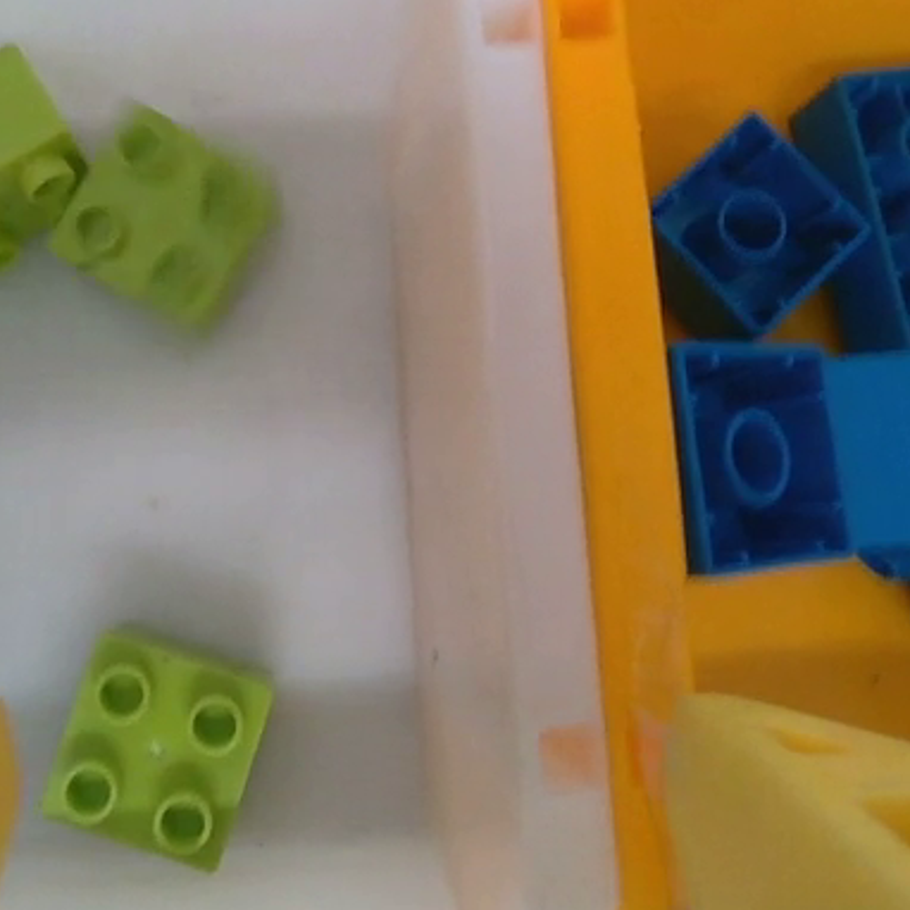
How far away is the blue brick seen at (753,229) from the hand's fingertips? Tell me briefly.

Looks like 127 millimetres.

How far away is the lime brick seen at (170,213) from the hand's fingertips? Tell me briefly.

Looks like 105 millimetres.

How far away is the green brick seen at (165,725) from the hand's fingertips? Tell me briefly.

Looks like 71 millimetres.

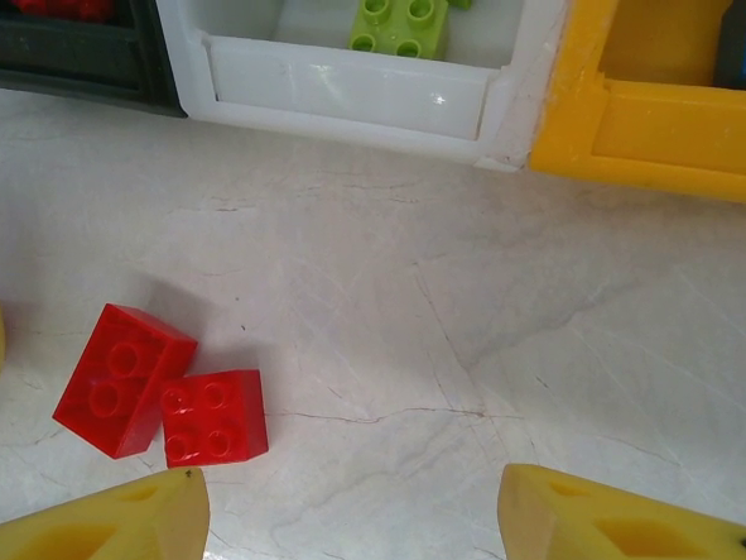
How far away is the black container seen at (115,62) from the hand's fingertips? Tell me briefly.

Looks like 171 millimetres.

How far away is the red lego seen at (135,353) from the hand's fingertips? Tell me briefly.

Looks like 119 millimetres.

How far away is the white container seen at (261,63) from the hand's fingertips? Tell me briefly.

Looks like 132 millimetres.

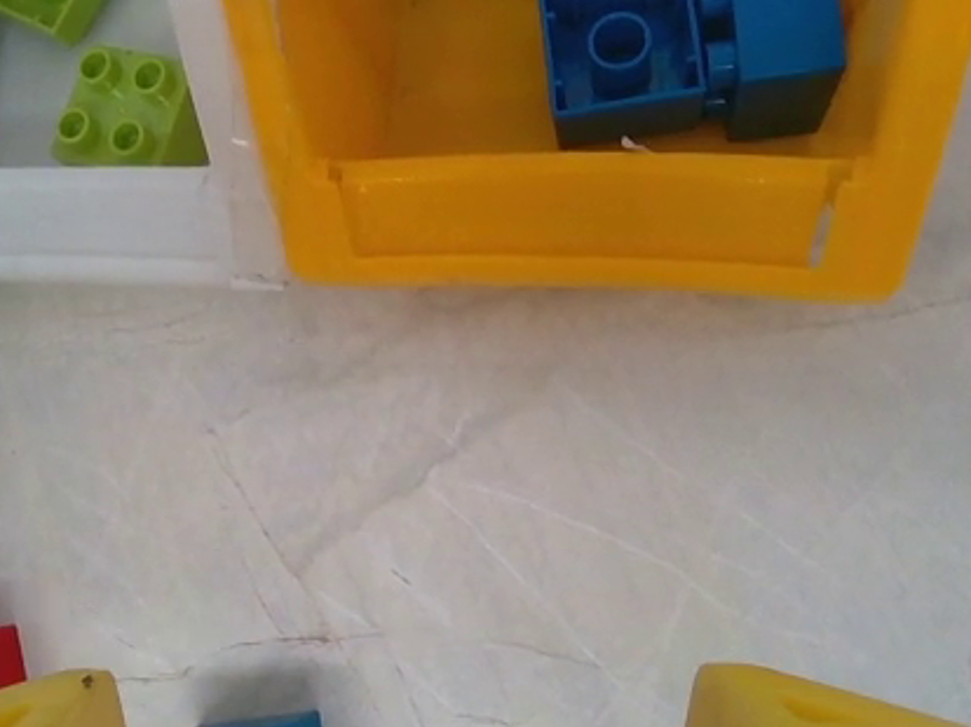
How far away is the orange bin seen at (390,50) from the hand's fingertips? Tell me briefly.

Looks like 174 millimetres.

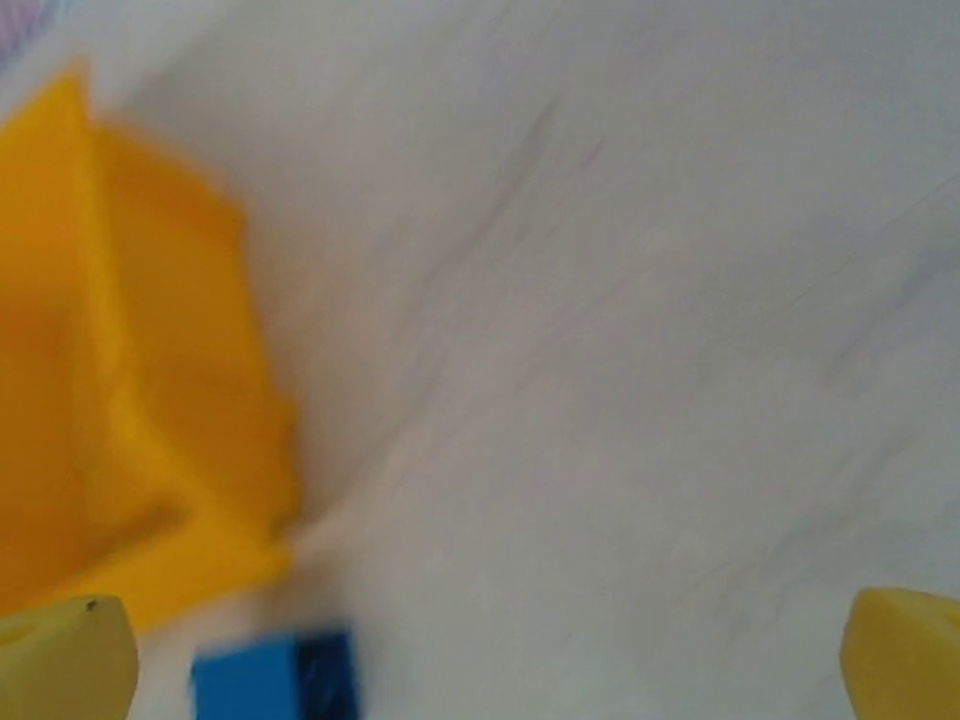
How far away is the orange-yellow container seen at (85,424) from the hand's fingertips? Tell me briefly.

Looks like 282 millimetres.

